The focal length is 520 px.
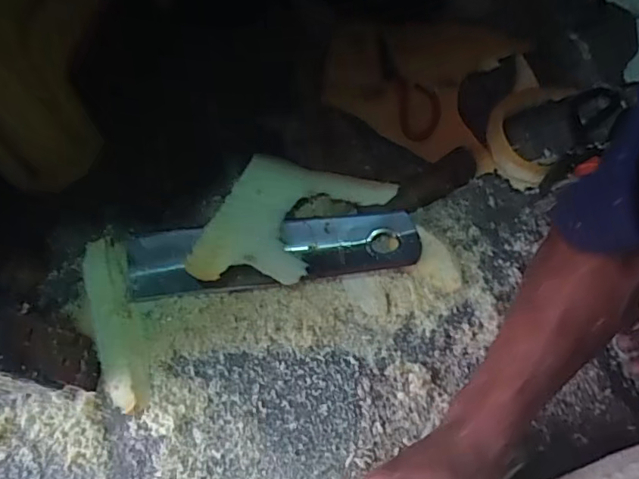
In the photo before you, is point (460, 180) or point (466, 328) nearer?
point (466, 328)

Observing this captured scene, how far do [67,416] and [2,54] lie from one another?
35.4cm

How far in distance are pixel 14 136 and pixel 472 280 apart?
50.6 centimetres

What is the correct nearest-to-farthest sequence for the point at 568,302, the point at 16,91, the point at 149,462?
the point at 568,302, the point at 149,462, the point at 16,91

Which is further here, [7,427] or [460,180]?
[460,180]

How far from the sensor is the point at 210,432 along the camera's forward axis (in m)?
0.49

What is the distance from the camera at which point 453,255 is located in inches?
21.68

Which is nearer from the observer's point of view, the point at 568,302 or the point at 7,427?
the point at 568,302

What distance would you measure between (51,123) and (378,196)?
0.36 m

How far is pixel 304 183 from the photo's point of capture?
1.906 ft

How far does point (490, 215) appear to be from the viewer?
57.7cm

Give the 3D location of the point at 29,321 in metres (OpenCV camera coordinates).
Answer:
(-0.232, 0.066, 0.413)

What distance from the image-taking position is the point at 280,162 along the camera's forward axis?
0.60 meters

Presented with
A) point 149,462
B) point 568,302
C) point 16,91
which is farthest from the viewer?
point 16,91

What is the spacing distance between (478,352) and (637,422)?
15.2 cm

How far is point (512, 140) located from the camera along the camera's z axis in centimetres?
61.3

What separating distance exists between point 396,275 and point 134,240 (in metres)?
0.28

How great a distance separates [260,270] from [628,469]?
34.2 cm

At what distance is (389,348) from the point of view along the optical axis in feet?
1.69

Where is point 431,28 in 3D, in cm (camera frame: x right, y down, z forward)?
(15.6, -29.5, 72.1)

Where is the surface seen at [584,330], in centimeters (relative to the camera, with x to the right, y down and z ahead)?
(18.8, 6.5, 36.6)

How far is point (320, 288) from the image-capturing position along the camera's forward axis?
54.1 cm

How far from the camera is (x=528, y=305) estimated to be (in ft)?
1.23
